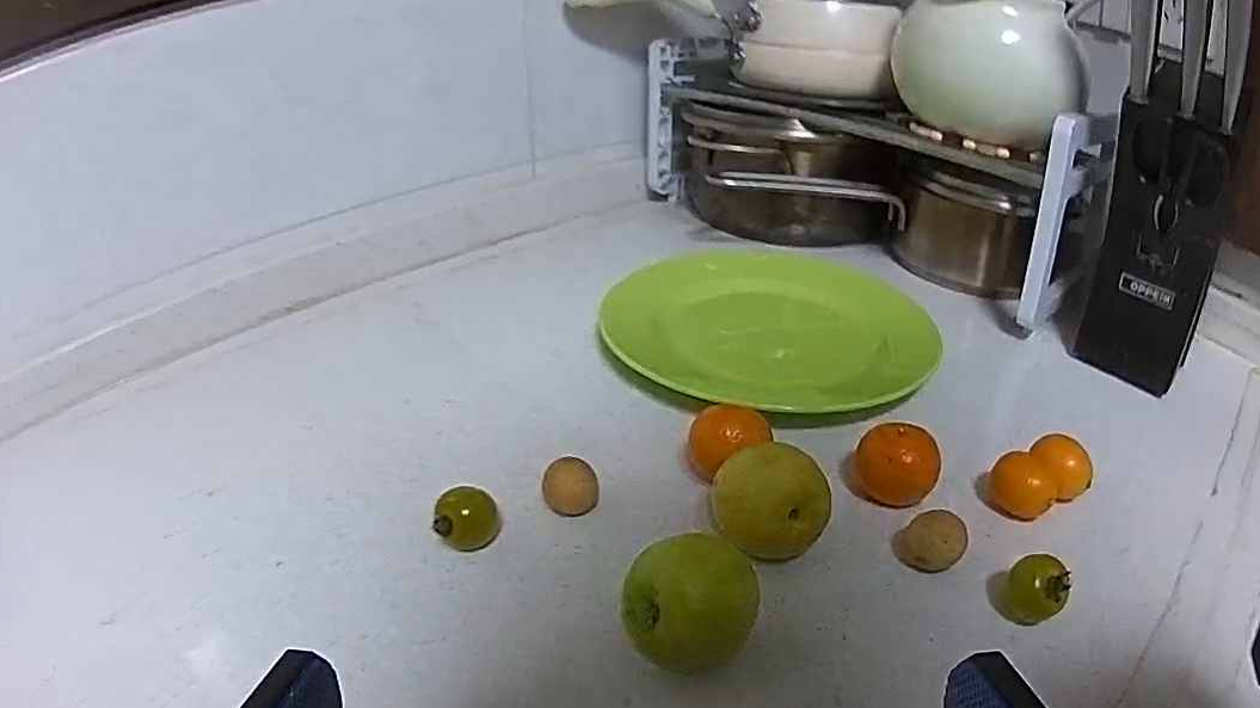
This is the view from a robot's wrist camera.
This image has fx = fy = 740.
**Question:** Which of the green apple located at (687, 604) or the black knife block located at (1172, 195) would a right-to-left scan of the image pass over first?
A: the green apple
B: the black knife block
**Answer:** B: the black knife block

**Question:** In 'from the camera, the black knife block located at (1172, 195) is on the ___ of the green apple', which option is incorrect, right or left?
A: left
B: right
**Answer:** A: left

**Question:** If you pan a magnifier upward starting at the photo's bottom edge, which of the black knife block located at (1172, 195) or the green apple does it pass over first?
A: the green apple
B: the black knife block
**Answer:** A: the green apple

**Question:** If a loop walks image rows from top to bottom, which of the green apple or the black knife block located at (1172, 195) does it hit first?
A: the green apple
B: the black knife block
**Answer:** B: the black knife block

